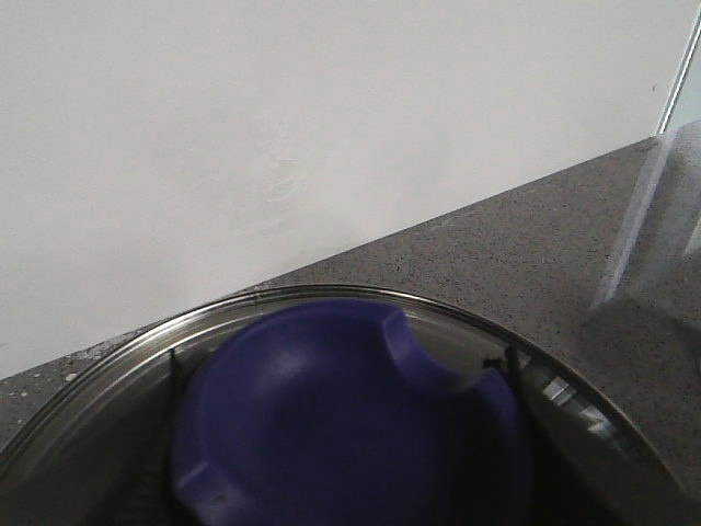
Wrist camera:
[INFO] pixel (282, 261) range from camera (centimeters): 43
[INFO] pixel (107, 206) distance to camera (centimeters): 32
[INFO] pixel (161, 437) depth from viewpoint (centimeters): 10
[INFO] pixel (590, 255) depth from viewpoint (centimeters): 47
